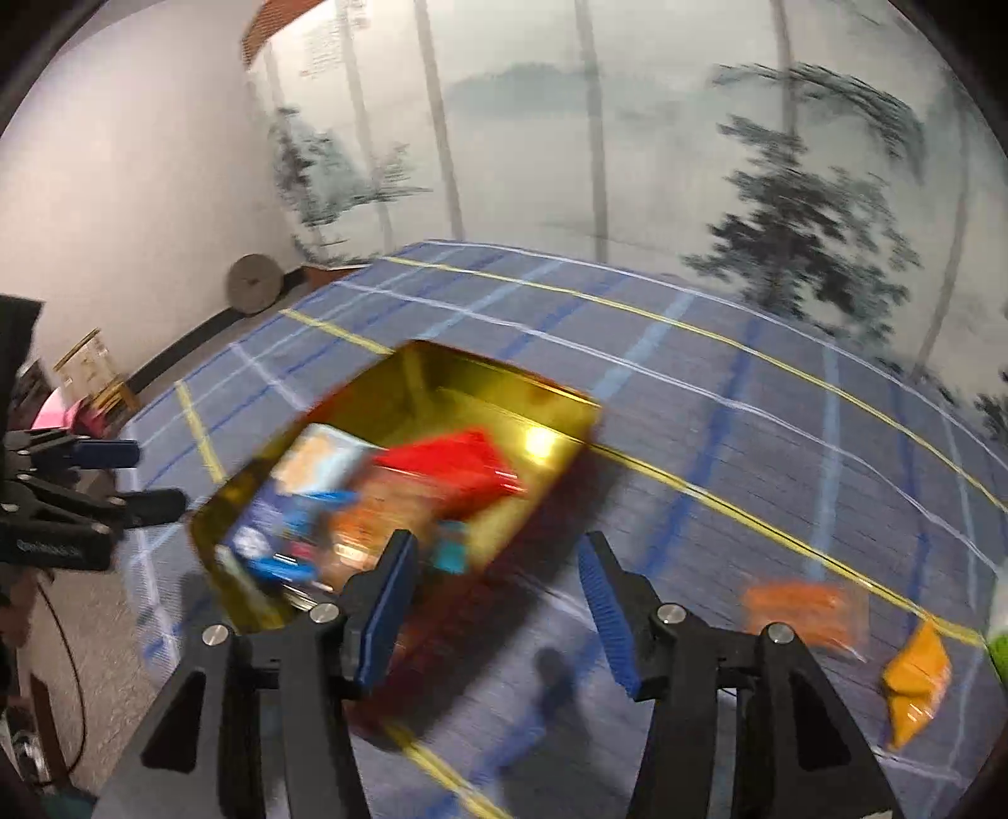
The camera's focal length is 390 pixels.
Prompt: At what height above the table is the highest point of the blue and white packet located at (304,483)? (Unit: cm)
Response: 6.3 centimetres

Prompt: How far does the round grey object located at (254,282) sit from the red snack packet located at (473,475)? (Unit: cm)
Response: 303.8 centimetres

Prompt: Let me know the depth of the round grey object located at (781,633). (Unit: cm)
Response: 5.8 centimetres

